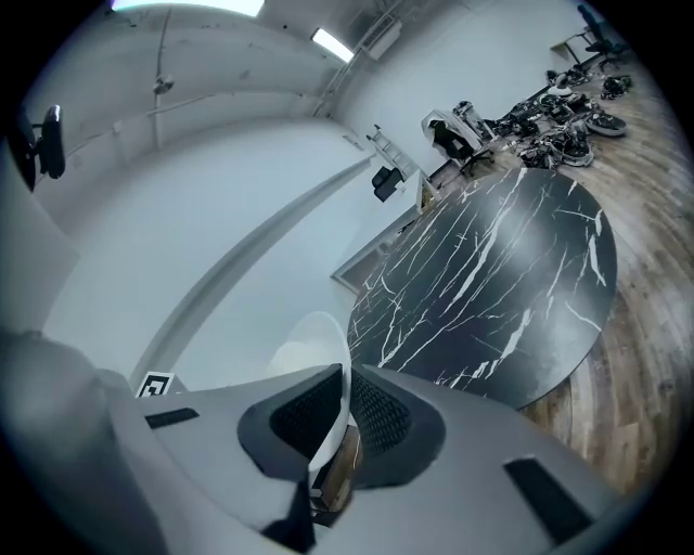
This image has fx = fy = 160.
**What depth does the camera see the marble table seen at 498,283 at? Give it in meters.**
0.228 meters or so.

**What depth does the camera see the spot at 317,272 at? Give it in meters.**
1.459 meters or so.

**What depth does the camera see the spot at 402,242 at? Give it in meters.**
0.693 meters or so.

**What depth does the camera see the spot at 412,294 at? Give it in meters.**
0.421 meters or so.

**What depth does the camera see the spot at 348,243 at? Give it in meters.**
1.826 meters or so.

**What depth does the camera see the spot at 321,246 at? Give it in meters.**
1.600 meters or so.

